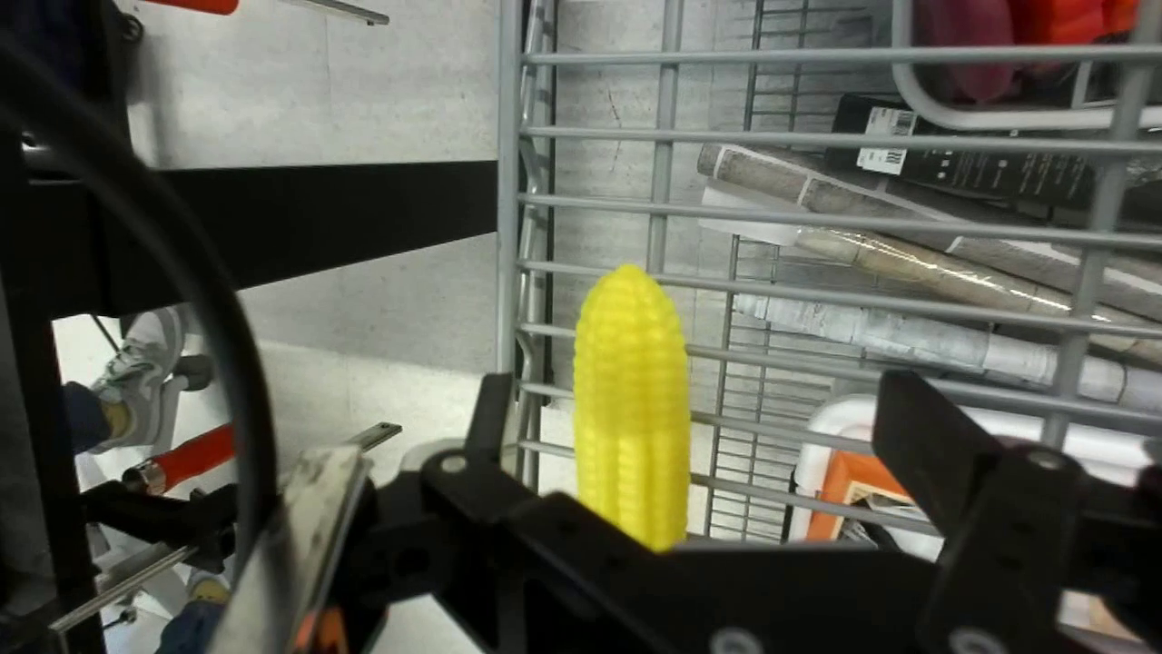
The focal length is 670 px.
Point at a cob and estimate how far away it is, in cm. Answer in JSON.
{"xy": [632, 401], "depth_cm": 17.4}
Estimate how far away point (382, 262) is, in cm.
106.7
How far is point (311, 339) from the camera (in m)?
1.158
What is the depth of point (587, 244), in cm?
93.8
